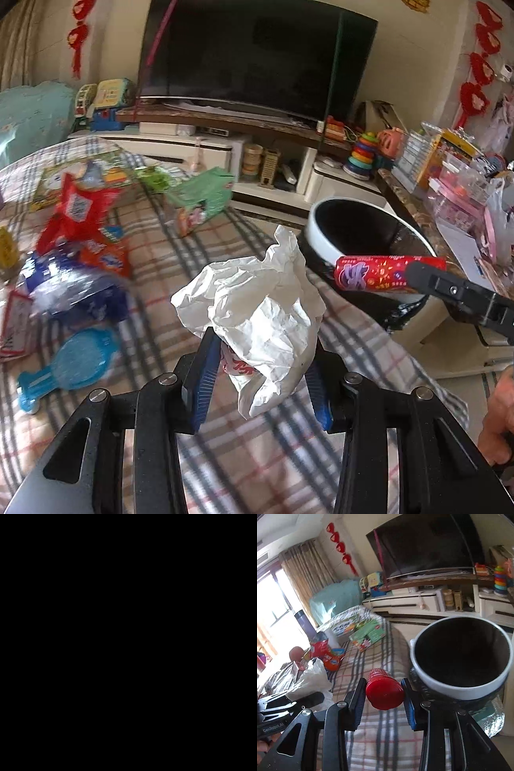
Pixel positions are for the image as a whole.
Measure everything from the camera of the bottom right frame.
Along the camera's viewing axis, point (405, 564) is 111.1 cm out.
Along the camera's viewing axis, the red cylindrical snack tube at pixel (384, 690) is 8.8 cm out.
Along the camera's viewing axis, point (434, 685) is 14.4 cm out.
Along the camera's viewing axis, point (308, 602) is 196.0 cm out.
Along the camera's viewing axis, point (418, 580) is 100.8 cm out.
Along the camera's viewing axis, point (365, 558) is 150.9 cm out.
